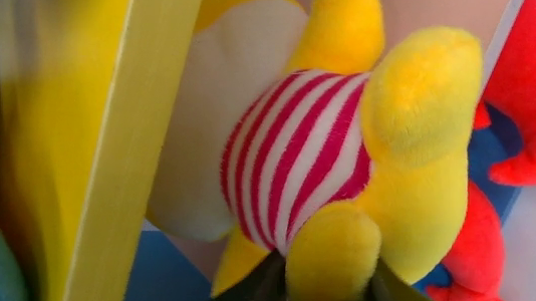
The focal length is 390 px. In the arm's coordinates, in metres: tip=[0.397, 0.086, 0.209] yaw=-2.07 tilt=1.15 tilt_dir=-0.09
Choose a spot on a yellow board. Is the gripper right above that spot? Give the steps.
Yellow board: at (92, 41)
Going straight down, the gripper lands at: (322, 258)
Error right in the picture ≈ 0.021 m (as if seen from straight overhead; perspective puts the point's pixel left of the landing spot)
Error up in the picture ≈ 0.042 m
Picture right, in the arm's axes = (cos(yaw), sin(yaw)) = (cos(-2.07), sin(-2.07)) = (-0.479, -0.878)
Picture up, in the arm's axes = (-sin(yaw), cos(yaw)) = (0.878, -0.479)
Move = error right · picture right + error up · picture up = 0.021 · (-0.479, -0.878) + 0.042 · (0.878, -0.479) = (0.027, -0.039) m
Target = tip + move = (0.397, 0.086) + (0.027, -0.039) = (0.424, 0.047) m
Length of the move = √(0.027² + (-0.039)²) = 0.047 m
Lined up (within 0.02 m)? 0.047 ≥ 0.02, so no
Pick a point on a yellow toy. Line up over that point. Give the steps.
Yellow toy: at (313, 157)
Going straight down, the gripper lands at: (322, 258)
Error right in the picture ≈ 0.022 m (as if seen from straight overhead; perspective puts the point's pixel left of the landing spot)
Error up in the picture ≈ 0.031 m
Picture right, in the arm's axes = (cos(yaw), sin(yaw)) = (cos(-2.07), sin(-2.07)) = (-0.479, -0.878)
Picture up, in the arm's axes = (-sin(yaw), cos(yaw)) = (0.878, -0.479)
Move = error right · picture right + error up · picture up = 0.022 · (-0.479, -0.878) + 0.031 · (0.878, -0.479) = (0.017, -0.034) m
Target = tip + move = (0.397, 0.086) + (0.017, -0.034) = (0.414, 0.052) m
Length of the move = √(0.017² + (-0.034)²) = 0.038 m
Lined up already (within 0.02 m)? 0.038 ≥ 0.02, so no
